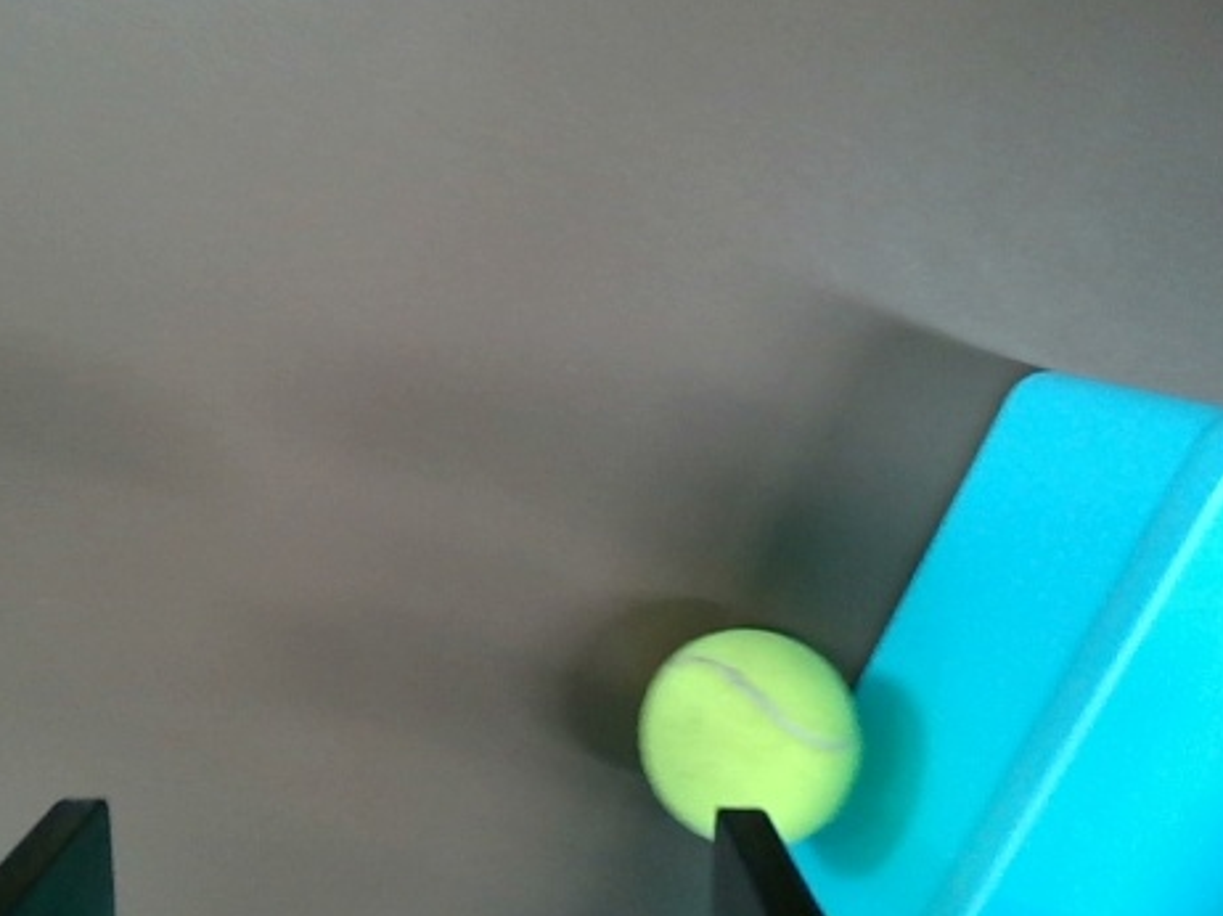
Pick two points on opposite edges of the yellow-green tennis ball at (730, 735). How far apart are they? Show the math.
Physical span ≈ 6.9 cm
Endpoints: (639, 735), (859, 735)
Span in the image = 859 - 639 = 220 px
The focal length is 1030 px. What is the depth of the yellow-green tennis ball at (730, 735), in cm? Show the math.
Distance = focal length · physical span / span in the image = 1030 · 6.9 / 220 = 32.3 cm
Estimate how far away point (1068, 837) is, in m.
0.391
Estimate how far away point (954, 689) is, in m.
0.315
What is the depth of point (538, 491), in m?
0.334
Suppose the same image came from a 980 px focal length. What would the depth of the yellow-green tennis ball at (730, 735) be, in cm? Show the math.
Distance = focal length · physical span / span in the image = 980 · 6.9 / 220 = 30.7 cm
